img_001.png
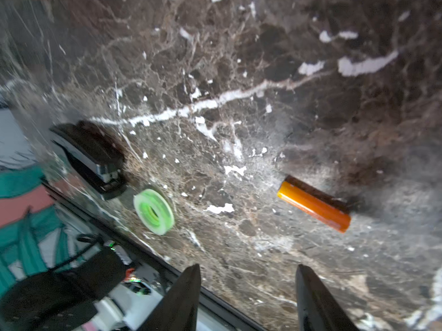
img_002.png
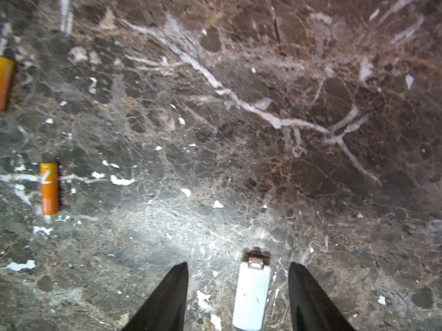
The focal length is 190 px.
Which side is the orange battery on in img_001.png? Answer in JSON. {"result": "right"}
